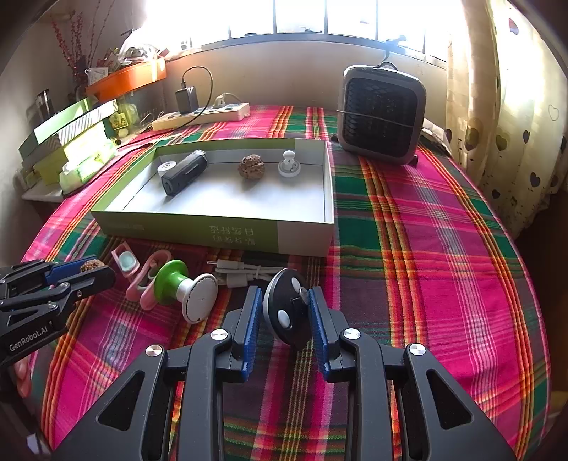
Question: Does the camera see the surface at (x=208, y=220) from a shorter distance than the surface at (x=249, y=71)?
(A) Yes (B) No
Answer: A

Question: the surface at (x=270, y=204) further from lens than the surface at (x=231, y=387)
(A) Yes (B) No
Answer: A

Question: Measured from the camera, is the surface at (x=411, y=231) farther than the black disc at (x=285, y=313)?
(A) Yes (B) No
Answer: A

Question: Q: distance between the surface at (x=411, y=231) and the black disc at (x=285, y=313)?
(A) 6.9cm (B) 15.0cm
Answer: B

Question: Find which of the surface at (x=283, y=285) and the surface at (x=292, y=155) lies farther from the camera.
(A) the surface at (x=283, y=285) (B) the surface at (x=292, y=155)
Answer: B

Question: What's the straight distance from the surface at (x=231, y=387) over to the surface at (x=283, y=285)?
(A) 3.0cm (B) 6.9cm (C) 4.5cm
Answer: B

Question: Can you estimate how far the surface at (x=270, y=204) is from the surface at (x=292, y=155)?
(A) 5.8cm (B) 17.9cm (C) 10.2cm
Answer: A

